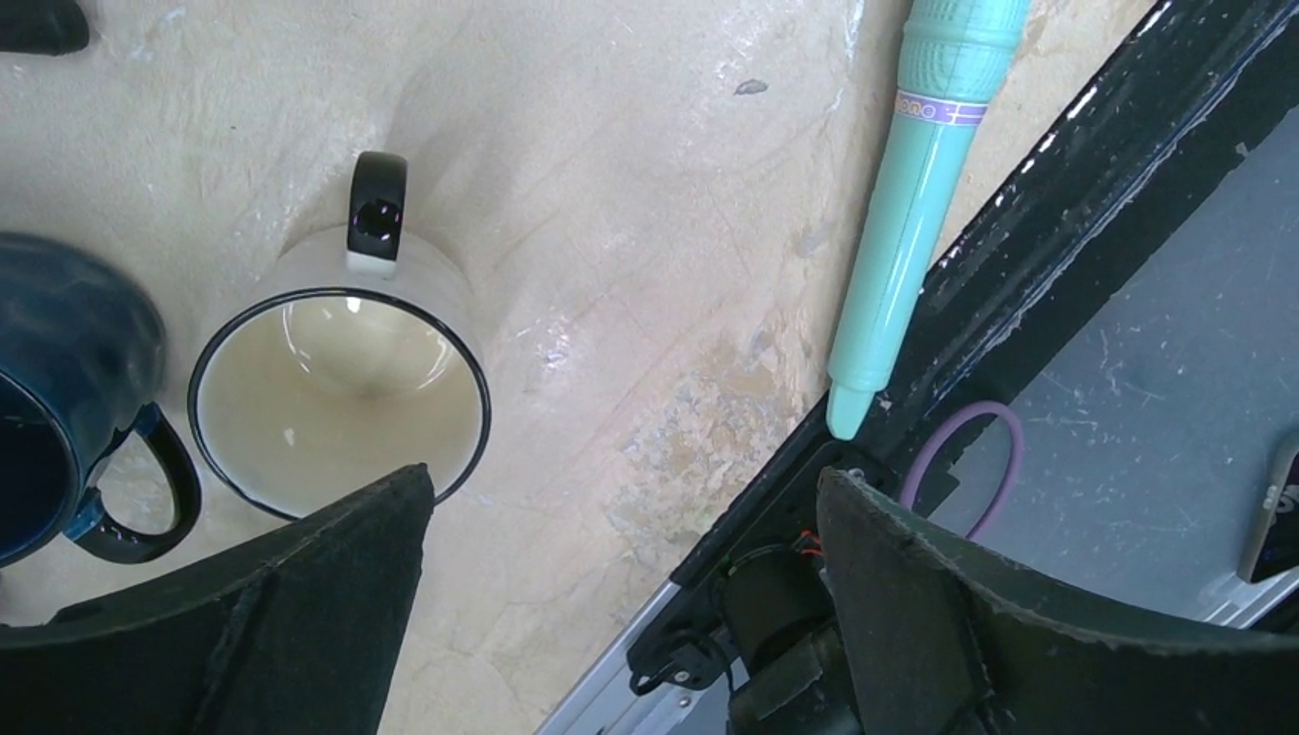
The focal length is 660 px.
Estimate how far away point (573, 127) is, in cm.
26.6
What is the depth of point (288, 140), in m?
0.242
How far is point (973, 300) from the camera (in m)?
0.360
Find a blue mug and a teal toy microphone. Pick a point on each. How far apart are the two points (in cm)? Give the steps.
Blue mug: pixel (83, 356), depth ≈ 20.6 cm
Teal toy microphone: pixel (962, 34), depth ≈ 24.9 cm
Gap in the image plane ≈ 32.4 cm
Depth gap = 24.9 - 20.6 = 4.3 cm
Total distance = √(gap in the image plane² + depth gap²) = √(32.4² + 4.3²) = 32.7 cm
